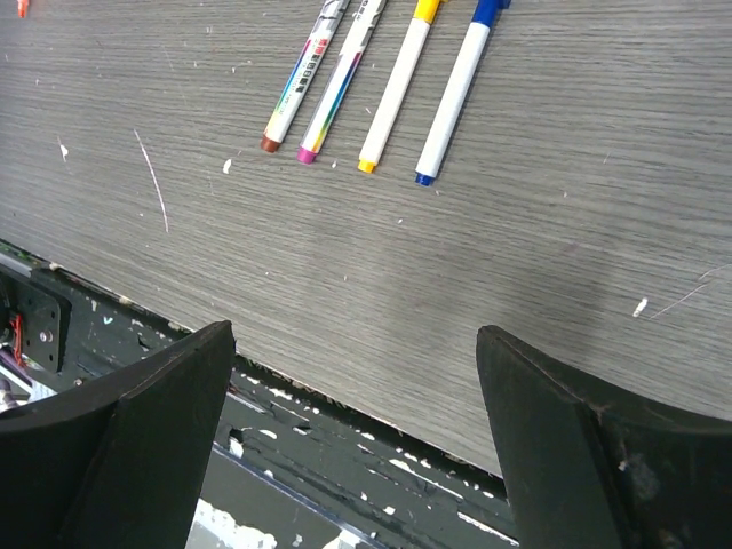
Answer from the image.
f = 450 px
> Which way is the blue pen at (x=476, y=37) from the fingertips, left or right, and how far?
5.2 cm to the right
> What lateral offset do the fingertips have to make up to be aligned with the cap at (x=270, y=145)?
4.8 cm to the left
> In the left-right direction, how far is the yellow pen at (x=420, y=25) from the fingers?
3.0 cm to the right
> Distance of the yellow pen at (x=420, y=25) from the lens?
20.3 cm
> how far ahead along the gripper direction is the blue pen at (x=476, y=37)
11.9 cm
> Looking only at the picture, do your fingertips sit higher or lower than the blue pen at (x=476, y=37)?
lower
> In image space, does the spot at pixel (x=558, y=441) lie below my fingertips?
yes
